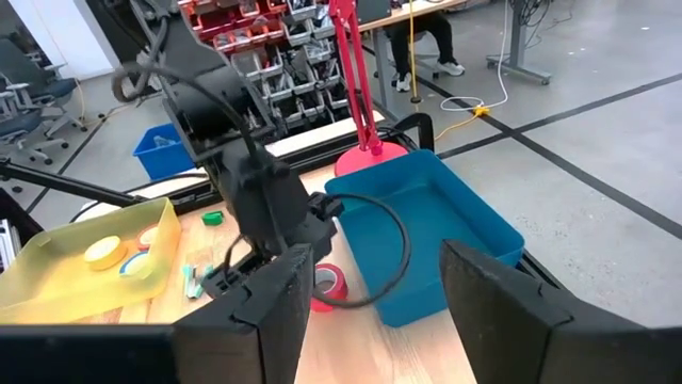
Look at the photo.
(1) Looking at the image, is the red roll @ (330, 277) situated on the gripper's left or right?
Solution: Left
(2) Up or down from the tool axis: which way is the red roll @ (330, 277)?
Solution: Down
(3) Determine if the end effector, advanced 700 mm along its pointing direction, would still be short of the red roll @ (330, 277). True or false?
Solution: False
